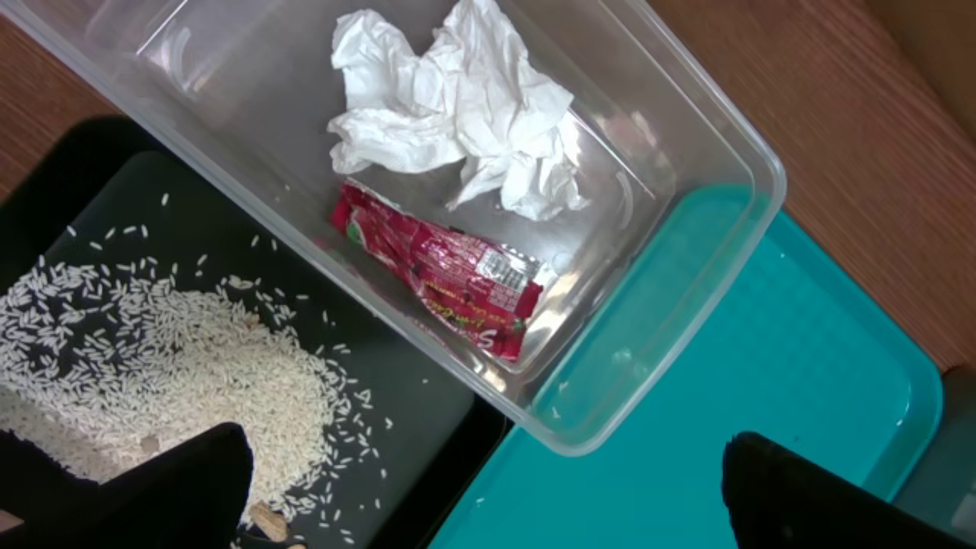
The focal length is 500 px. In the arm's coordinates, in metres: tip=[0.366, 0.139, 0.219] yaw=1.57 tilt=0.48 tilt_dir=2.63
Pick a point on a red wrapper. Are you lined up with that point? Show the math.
Red wrapper: pixel (468, 279)
Where the gripper would land: (416, 339)
Gap right in the image ~ 0.040 m
Gap up in the image ~ 0.022 m
Image right, in the arm's axes = (cos(yaw), sin(yaw)) = (cos(1.57), sin(1.57)) = (0.001, 1.000)
Image up, in the arm's axes = (-sin(yaw), cos(yaw)) = (-1.000, 0.001)
Move = gap right * image right + gap up * image up = 0.040 * (0.001, 1.000) + 0.022 * (-1.000, 0.001) = (-0.022, 0.040) m
New position = tip + move = (0.366, 0.139) + (-0.022, 0.040) = (0.344, 0.179) m
Length of the move = sqrt((-0.022)**2 + 0.040**2) = 0.046 m
Lined up (within 0.02 m)? 0.046 >= 0.02, so no
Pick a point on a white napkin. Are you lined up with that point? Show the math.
White napkin: pixel (449, 105)
Where the gripper would land: (416, 339)
Gap right in the image ~ 0.021 m
Gap up in the image ~ 0.116 m
Image right, in the arm's axes = (cos(yaw), sin(yaw)) = (cos(1.57), sin(1.57)) = (0.001, 1.000)
Image up, in the arm's axes = (-sin(yaw), cos(yaw)) = (-1.000, 0.001)
Move = gap right * image right + gap up * image up = 0.021 * (0.001, 1.000) + 0.116 * (-1.000, 0.001) = (-0.116, 0.021) m
New position = tip + move = (0.366, 0.139) + (-0.116, 0.021) = (0.250, 0.160) m
Length of the move = sqrt((-0.116)**2 + 0.021**2) = 0.118 m
Lined up (within 0.02 m)? 0.118 >= 0.02, so no
